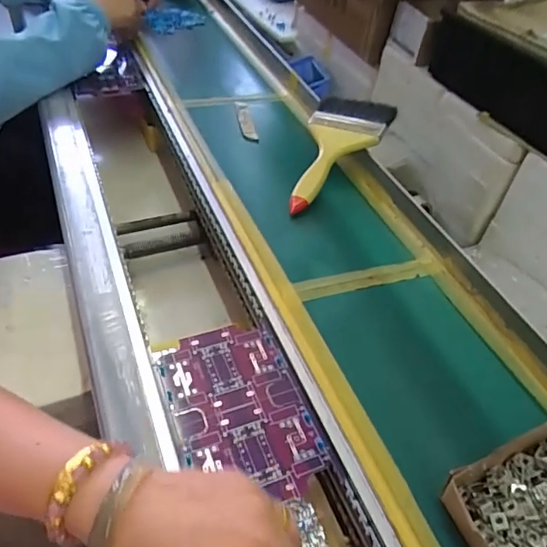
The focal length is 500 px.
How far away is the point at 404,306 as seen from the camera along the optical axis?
19.34 inches

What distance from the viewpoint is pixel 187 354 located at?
44.5 cm

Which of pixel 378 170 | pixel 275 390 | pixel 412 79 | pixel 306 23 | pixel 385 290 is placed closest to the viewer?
pixel 275 390

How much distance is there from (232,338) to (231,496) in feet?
0.65

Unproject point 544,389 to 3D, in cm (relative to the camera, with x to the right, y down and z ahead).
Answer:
(23.4, 10.0, 43.5)

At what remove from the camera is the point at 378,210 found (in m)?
0.61

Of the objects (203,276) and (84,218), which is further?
(203,276)

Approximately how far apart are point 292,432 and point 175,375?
0.362ft

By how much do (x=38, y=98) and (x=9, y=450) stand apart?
0.61 metres

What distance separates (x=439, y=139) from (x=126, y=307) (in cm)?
48.0

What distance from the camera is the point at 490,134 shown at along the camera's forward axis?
2.017 ft

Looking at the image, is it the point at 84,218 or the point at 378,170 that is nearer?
the point at 84,218

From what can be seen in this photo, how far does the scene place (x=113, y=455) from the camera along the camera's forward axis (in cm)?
28.6

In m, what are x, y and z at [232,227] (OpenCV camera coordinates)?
(-0.044, -0.050, 0.548)

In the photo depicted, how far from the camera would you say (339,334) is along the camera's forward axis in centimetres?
48.1

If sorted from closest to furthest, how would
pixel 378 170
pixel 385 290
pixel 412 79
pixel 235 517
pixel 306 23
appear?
pixel 235 517 → pixel 385 290 → pixel 378 170 → pixel 412 79 → pixel 306 23

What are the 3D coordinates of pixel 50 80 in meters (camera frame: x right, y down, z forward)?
(-0.333, -0.289, 0.754)

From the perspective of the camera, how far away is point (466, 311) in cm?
48.8

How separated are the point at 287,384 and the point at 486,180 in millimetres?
396

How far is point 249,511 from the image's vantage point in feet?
0.87

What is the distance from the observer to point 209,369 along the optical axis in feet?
1.42

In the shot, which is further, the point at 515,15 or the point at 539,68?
the point at 515,15

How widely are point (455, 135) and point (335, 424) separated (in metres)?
0.44
